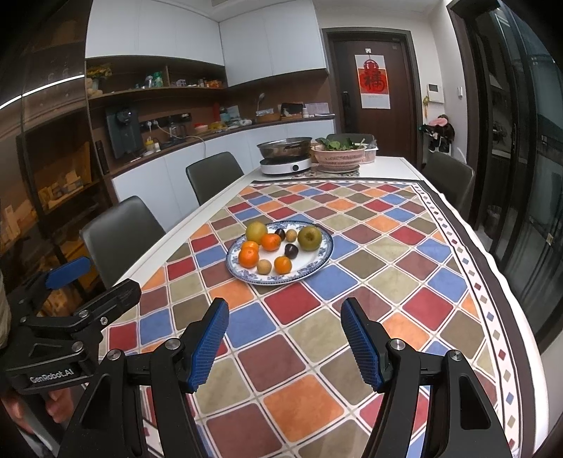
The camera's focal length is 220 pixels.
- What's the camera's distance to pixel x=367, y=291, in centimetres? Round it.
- Approximately 32 cm.
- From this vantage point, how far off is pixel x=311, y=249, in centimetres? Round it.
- Approximately 42 cm.
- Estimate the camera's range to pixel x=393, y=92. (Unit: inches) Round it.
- Approximately 68 in.
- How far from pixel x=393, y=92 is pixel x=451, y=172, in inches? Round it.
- Approximately 73 in.
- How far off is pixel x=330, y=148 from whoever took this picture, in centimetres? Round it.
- Approximately 92 cm.
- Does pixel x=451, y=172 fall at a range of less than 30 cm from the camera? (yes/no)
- No.
